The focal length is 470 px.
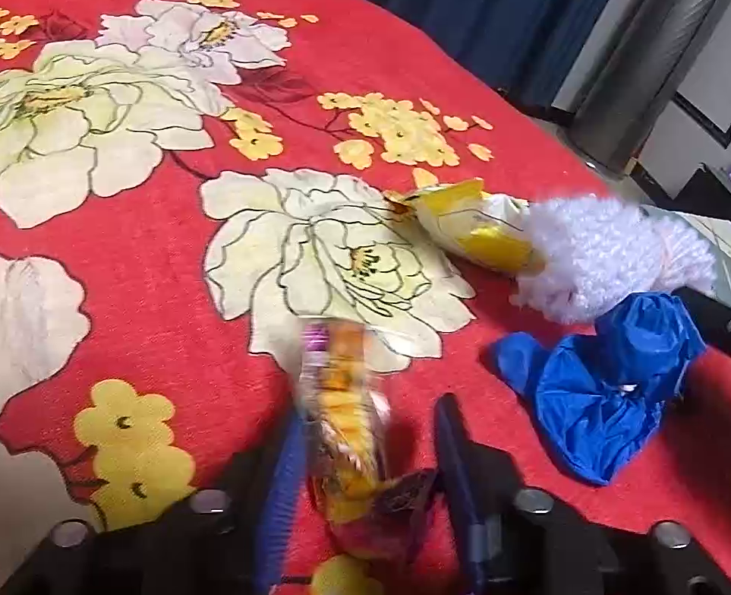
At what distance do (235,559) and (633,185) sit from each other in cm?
268.6

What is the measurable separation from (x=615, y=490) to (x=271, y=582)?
0.440ft

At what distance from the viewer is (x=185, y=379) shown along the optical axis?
0.392 ft

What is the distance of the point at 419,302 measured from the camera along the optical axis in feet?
0.579

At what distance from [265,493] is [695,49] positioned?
253.4cm

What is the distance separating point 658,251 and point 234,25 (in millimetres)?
317

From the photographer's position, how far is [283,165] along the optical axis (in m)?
0.203

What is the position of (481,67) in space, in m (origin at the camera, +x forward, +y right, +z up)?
(1.865, 0.517, 1.028)

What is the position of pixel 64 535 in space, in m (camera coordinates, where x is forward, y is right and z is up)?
(0.061, -0.052, -0.041)

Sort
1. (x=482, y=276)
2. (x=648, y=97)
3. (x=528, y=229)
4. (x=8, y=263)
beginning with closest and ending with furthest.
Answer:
(x=8, y=263), (x=528, y=229), (x=482, y=276), (x=648, y=97)

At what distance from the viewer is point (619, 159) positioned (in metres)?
2.115

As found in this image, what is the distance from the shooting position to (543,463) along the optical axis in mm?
141

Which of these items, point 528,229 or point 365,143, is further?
point 365,143

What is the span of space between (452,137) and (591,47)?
2.290 metres

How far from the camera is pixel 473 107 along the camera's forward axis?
0.334 m

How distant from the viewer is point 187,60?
0.801 feet

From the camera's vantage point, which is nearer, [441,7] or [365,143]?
[365,143]

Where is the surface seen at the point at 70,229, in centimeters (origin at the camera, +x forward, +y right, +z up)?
(13.2, -9.7, 2.3)

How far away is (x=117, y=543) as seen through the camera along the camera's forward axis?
65 millimetres

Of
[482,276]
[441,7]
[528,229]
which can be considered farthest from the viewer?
[441,7]

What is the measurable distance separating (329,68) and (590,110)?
7.399ft

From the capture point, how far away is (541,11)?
169.1 cm
